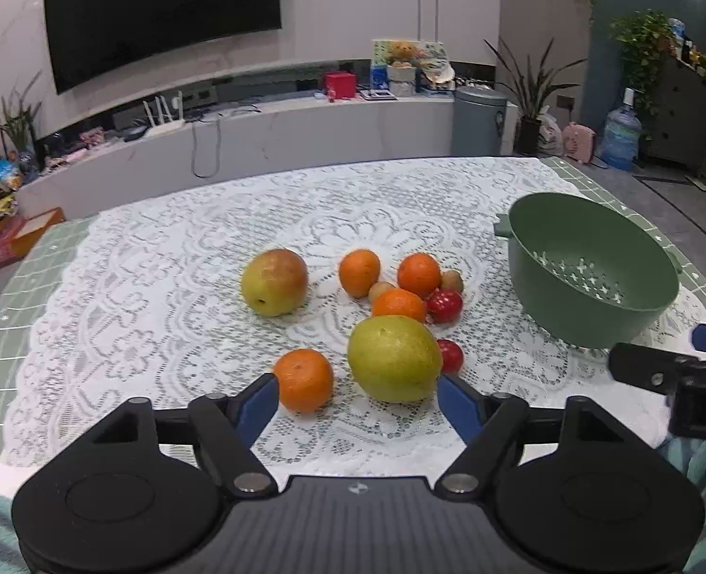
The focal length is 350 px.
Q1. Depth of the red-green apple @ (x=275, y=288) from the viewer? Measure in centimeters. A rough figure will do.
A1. 30 centimeters

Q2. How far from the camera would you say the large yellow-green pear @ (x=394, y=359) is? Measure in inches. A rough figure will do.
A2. 9 inches

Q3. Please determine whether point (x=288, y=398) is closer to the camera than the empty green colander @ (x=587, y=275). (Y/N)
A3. Y

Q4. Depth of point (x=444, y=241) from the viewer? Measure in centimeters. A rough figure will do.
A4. 42 centimeters

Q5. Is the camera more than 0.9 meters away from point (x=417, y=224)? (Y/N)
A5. N

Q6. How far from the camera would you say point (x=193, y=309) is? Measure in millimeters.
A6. 350 millimeters

